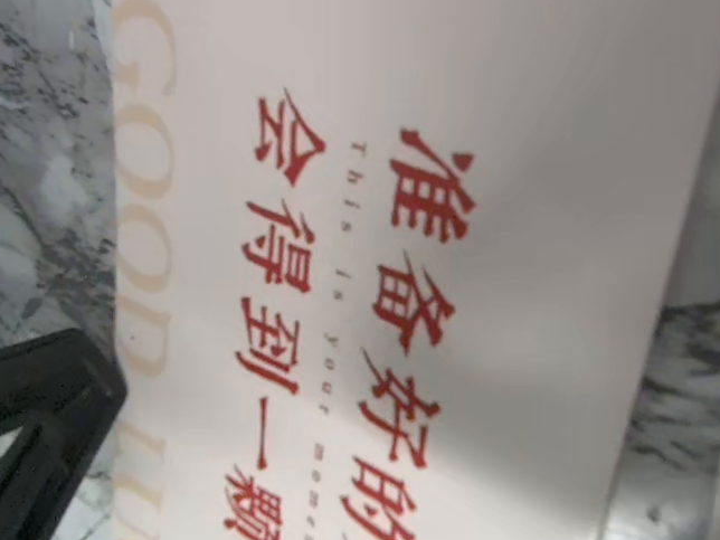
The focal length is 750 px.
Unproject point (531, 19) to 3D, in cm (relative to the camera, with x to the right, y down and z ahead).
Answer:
(2.1, -2.8, 8.8)

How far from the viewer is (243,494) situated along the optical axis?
13.9cm

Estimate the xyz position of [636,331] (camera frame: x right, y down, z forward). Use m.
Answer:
(0.034, 0.007, 0.089)

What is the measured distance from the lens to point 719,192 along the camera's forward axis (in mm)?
80

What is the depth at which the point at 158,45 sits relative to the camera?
4.94 inches

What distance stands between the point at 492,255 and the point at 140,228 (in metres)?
0.07

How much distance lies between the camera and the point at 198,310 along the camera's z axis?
13.5 cm

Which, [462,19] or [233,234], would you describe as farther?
[233,234]

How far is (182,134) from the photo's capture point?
12.7 centimetres

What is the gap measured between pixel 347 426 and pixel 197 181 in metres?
0.04

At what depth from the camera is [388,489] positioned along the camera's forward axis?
0.388ft

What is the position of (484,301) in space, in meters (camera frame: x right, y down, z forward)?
(0.017, 0.004, 0.100)

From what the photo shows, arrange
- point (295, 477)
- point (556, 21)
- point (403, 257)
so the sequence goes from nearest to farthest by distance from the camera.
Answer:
point (556, 21)
point (403, 257)
point (295, 477)

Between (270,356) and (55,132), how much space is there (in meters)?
0.06

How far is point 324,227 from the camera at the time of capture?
114 mm

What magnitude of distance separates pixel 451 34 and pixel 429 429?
0.05m

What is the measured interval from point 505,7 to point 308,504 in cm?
8.3

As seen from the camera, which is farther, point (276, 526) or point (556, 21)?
point (276, 526)

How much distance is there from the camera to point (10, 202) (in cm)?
16.3

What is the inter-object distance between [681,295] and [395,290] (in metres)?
0.04

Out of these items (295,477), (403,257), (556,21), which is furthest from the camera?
(295,477)

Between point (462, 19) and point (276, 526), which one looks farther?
point (276, 526)

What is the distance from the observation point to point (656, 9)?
0.260 feet
